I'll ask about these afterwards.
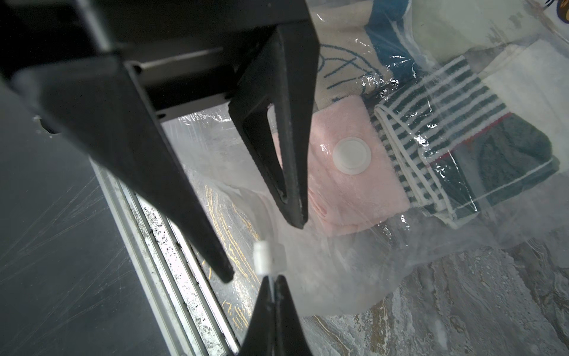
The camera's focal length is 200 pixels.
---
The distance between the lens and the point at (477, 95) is 13.5 inches.
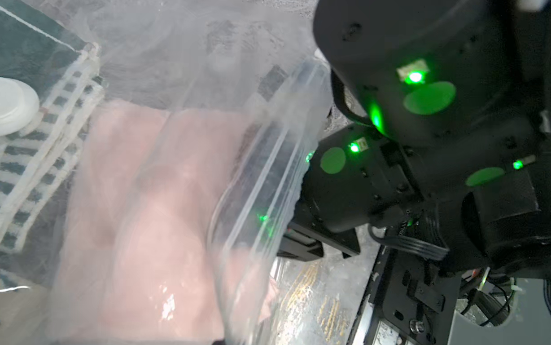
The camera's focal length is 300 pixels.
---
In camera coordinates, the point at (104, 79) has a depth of 11.0 inches.
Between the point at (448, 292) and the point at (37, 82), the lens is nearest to the point at (37, 82).
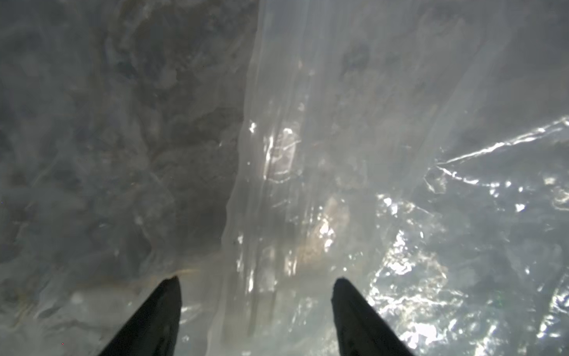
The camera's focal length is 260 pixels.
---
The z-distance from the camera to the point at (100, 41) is 3.0 inches.
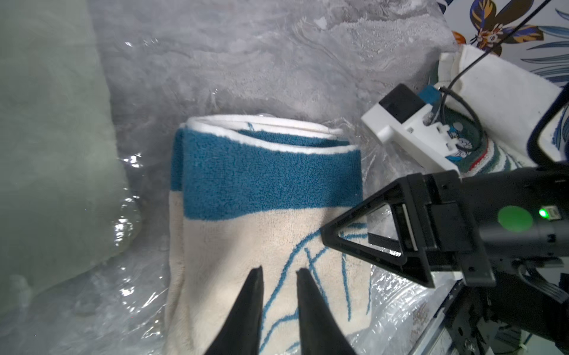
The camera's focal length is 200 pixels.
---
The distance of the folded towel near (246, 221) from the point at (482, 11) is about 23.7 inches.
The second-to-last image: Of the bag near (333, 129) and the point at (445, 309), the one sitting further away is the point at (445, 309).
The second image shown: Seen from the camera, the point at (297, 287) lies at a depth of 10.9 inches.
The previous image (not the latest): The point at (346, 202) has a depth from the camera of 5.0 inches.
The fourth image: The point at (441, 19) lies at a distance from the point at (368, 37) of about 8.4 inches.
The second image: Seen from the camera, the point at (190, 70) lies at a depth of 12.9 inches.
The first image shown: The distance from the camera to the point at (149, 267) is 12.3 inches.
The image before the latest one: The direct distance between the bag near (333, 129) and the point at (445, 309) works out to 5.0 inches.
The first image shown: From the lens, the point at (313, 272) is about 11.9 inches away.
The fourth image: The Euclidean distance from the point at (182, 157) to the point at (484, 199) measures 8.5 inches.
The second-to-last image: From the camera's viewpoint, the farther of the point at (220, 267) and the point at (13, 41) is the point at (220, 267).
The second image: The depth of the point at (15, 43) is 9.9 inches.
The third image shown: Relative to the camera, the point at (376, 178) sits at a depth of 5.0 inches.
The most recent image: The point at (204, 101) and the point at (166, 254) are 5.4 inches apart.
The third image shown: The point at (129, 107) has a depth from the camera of 3.3 inches.
